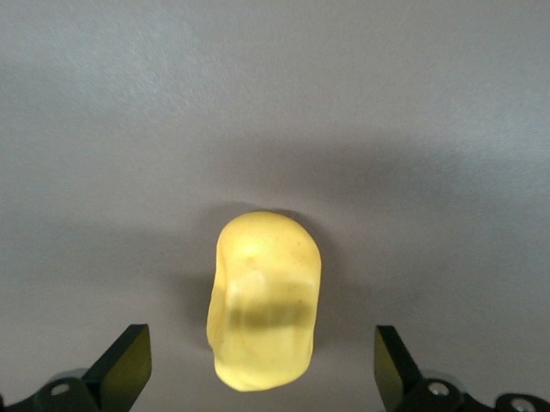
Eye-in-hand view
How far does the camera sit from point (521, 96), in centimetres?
I'd say 19 centimetres.
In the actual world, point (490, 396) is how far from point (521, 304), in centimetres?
It's about 6 centimetres.
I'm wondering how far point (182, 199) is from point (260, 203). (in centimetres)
roughly 4 centimetres
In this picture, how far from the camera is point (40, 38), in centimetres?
Roughly 19 centimetres.
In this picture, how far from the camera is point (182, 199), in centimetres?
Around 21 centimetres.
